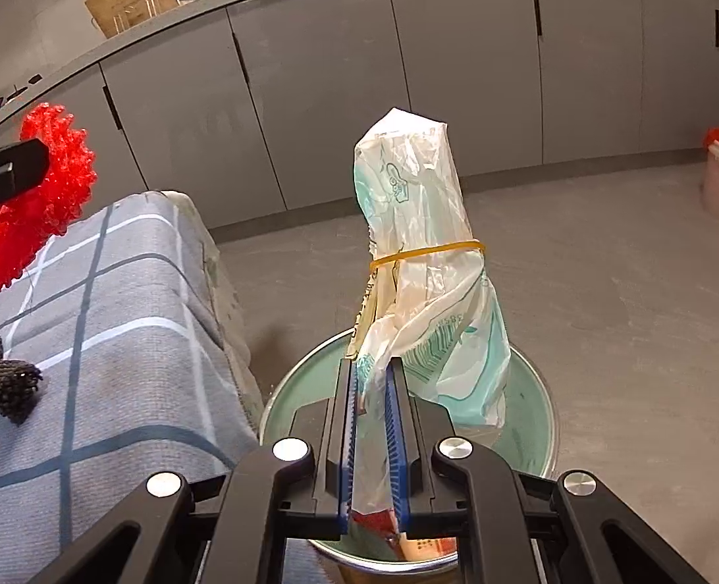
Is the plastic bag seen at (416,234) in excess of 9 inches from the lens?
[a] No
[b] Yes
a
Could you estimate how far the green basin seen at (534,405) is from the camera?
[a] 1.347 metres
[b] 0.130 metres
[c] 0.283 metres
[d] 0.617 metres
c
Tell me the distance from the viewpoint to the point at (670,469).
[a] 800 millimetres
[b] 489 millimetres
b
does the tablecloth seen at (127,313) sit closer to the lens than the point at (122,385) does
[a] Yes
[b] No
b
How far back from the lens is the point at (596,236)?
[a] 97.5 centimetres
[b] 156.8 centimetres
a
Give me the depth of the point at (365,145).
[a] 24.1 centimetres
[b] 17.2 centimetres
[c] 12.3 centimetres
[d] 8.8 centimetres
b
